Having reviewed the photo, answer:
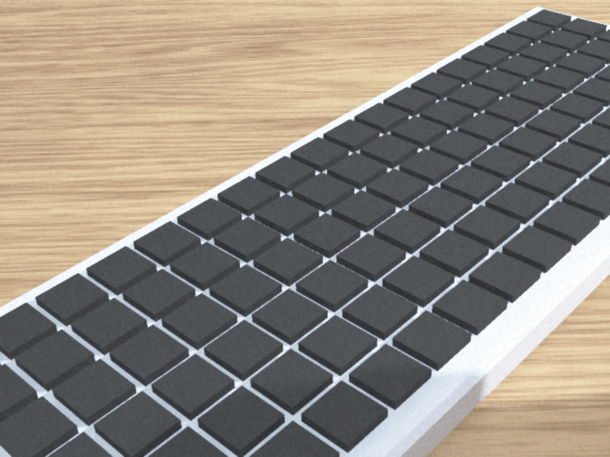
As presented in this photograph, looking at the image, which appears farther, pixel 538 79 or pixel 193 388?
pixel 538 79

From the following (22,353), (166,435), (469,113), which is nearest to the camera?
(166,435)

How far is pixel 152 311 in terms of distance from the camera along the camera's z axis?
0.854 ft

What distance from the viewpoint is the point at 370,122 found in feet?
1.16

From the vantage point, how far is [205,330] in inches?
9.94

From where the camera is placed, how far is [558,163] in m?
0.32

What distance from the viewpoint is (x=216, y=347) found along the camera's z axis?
0.808ft

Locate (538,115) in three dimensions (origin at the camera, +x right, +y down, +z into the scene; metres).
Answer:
(0.094, -0.046, 0.351)

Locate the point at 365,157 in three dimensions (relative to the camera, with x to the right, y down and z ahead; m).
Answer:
(0.023, -0.027, 0.329)

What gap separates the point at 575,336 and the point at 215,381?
0.11 m

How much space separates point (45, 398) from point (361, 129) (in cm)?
17.0

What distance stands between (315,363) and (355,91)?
0.20 m

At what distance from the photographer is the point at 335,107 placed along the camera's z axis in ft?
1.31

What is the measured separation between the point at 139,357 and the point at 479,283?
4.13 inches

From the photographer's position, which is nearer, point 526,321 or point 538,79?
point 526,321

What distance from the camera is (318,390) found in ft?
0.77

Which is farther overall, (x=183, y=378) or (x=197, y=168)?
(x=197, y=168)

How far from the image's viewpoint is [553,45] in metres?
0.41

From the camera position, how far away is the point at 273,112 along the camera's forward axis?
1.307 ft

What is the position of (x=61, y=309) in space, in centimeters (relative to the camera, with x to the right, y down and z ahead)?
(-7.4, 2.5, 26.3)

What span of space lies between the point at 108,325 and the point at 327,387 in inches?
2.71

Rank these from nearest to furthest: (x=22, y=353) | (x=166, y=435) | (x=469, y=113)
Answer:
(x=166, y=435) < (x=22, y=353) < (x=469, y=113)

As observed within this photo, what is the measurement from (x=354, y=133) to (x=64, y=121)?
14.2 centimetres
